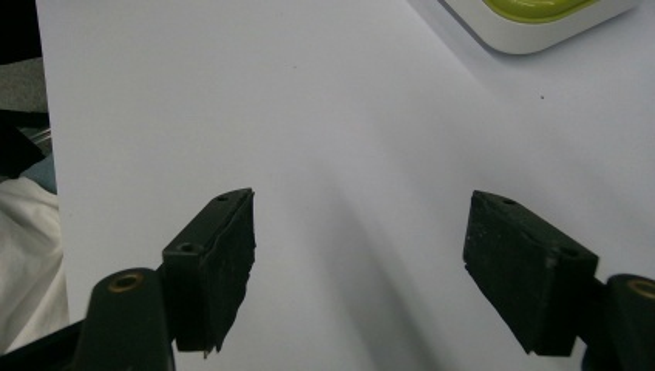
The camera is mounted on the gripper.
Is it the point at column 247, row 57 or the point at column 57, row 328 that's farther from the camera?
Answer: the point at column 57, row 328
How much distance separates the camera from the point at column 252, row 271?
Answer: 15.9 centimeters
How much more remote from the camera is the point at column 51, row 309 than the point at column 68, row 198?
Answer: 6.0 centimeters
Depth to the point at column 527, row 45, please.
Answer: 16.8 centimeters
